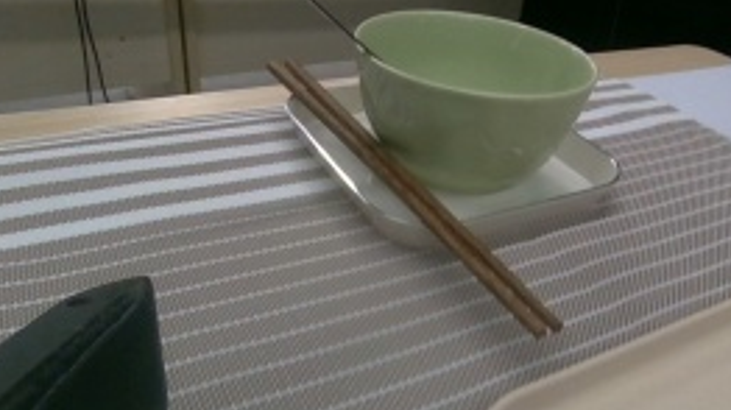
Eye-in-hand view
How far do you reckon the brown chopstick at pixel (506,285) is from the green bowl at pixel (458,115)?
79 millimeters

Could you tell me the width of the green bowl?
102 millimeters

